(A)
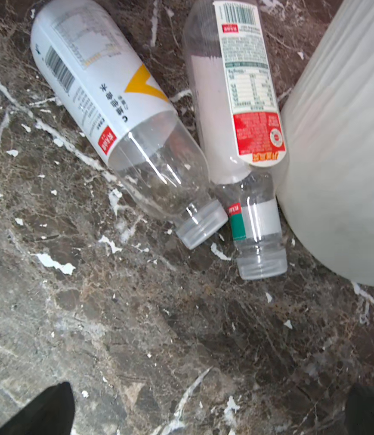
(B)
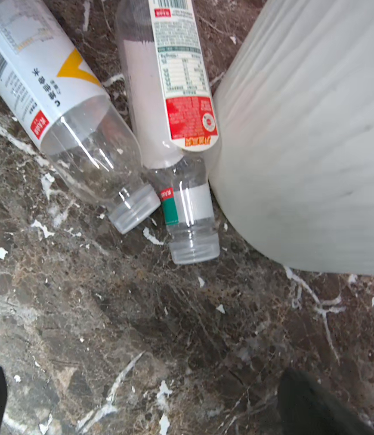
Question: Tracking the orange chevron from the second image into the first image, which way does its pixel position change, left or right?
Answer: right

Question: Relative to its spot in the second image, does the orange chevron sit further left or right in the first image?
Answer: right

